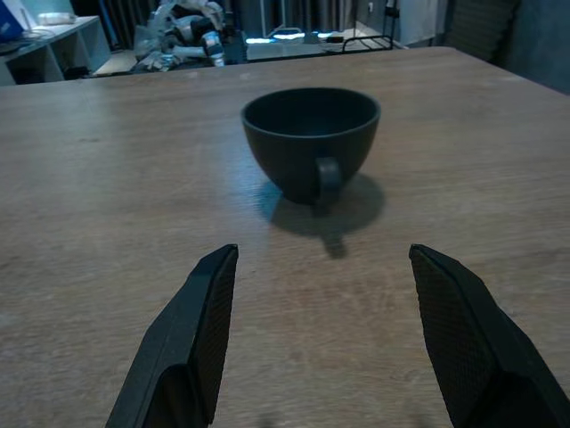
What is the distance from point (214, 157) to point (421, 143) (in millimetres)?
197

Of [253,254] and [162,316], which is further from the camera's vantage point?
[253,254]

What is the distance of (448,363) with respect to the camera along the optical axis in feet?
0.271

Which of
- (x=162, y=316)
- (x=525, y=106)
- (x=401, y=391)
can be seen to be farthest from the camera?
(x=525, y=106)

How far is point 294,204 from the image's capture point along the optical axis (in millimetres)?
274

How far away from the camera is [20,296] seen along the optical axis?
21.7cm

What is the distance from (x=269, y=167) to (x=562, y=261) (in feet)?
0.623

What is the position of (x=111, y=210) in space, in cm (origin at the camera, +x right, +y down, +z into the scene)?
(-13.3, 0.2, 28.0)

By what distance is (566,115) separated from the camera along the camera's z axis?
37.4 cm

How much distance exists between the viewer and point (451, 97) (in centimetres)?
43.1

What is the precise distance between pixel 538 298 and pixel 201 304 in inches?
7.93

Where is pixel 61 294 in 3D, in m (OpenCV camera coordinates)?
(-0.133, 0.052, 0.217)

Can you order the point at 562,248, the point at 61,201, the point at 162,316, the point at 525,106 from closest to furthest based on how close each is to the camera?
the point at 162,316
the point at 562,248
the point at 61,201
the point at 525,106

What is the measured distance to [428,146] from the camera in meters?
0.335

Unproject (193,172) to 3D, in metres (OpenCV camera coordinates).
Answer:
(-0.079, -0.031, 0.320)

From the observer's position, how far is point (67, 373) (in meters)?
0.178

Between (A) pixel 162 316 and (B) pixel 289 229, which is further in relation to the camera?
(B) pixel 289 229

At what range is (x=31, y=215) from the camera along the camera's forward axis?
282 mm

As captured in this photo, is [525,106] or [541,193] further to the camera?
[525,106]

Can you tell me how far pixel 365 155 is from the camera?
0.248 metres

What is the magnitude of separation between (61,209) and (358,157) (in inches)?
9.12

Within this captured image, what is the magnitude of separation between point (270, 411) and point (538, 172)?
277 mm

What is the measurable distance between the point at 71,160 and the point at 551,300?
400 mm
